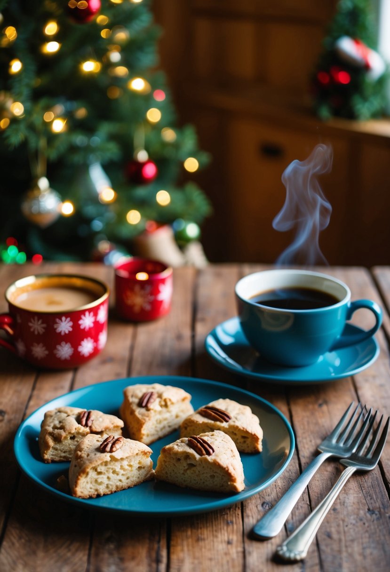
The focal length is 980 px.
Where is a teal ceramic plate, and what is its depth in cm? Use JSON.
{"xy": [153, 490], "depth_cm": 69.0}
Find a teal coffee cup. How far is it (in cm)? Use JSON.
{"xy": [299, 314], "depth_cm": 81.6}
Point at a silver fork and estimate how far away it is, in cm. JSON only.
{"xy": [320, 513], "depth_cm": 66.8}
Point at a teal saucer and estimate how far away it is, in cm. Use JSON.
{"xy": [261, 369], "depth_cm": 84.8}
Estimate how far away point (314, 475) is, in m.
0.716
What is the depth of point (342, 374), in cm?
82.5
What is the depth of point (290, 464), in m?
0.726
